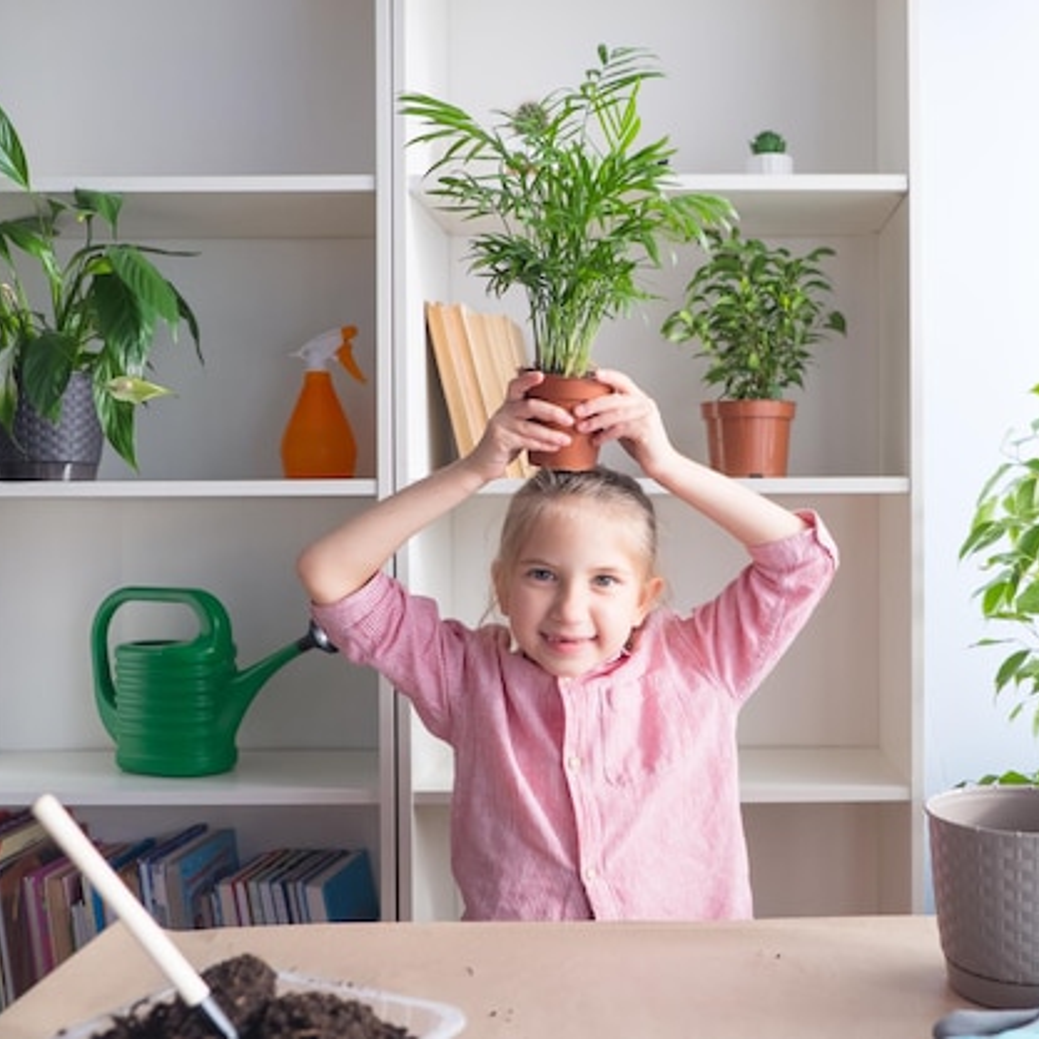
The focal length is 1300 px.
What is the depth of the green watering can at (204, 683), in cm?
202.5
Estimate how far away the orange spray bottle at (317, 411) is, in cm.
209.8
